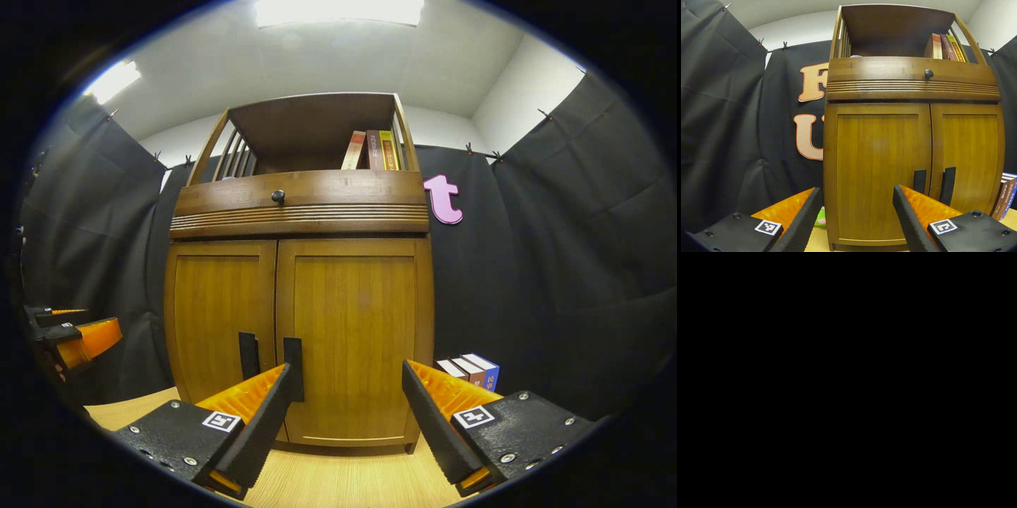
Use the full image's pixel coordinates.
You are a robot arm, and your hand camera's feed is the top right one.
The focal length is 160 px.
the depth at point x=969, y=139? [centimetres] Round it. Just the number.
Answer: 34
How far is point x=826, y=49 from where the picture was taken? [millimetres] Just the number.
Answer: 1031
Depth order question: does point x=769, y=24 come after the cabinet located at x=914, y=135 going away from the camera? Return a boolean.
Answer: True
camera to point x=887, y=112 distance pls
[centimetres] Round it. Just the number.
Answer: 39
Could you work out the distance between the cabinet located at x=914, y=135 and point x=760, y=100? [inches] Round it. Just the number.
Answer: 41
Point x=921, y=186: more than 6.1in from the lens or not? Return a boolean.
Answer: True
